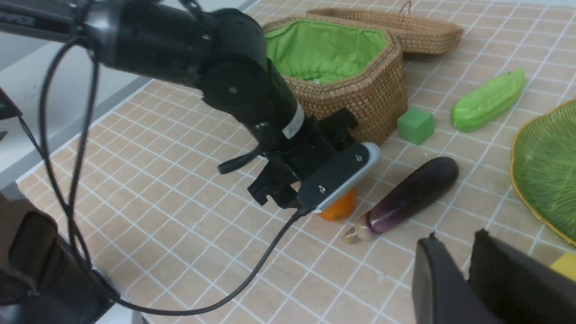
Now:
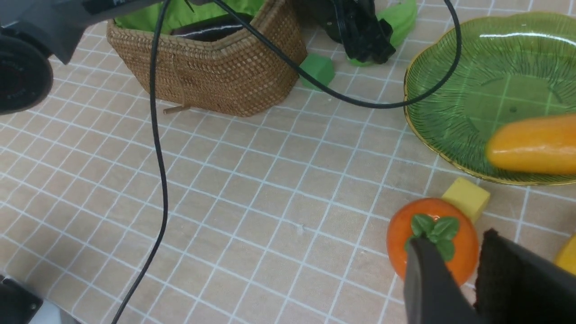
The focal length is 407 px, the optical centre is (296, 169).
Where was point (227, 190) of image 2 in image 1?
[310, 224]
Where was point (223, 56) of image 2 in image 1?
[331, 97]
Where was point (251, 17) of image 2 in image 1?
[360, 67]
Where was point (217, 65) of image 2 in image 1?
[322, 105]
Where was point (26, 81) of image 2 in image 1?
moved
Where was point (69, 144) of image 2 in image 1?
[172, 159]
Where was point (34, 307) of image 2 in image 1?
[111, 300]
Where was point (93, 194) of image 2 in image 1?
[185, 206]
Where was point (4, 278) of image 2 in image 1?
[91, 268]
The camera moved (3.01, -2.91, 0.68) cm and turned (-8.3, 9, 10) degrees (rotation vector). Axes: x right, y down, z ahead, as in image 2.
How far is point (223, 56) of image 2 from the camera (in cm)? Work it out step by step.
Same point in image 1: (331, 97)
Lens distortion: small
Without the rotation = (331, 97) rotated by (8.3, -9, -10) degrees = (248, 35)
Parallax in x = 248 - 223 = 25 px
Pixels from centre = 248 - 296 = -48 px
Depth = (focal length * move right - pixels from centre * move ahead) / parallax = (407 * 3.01 - (-48) * 0.68) / 25 = (1225.07 - (-32.64)) / 25 = 1257.71 / 25 = 50.3 cm
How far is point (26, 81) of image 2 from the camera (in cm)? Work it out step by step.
Same point in image 1: it moved, so can't triangulate
Depth by eye ≈ 30.5 cm
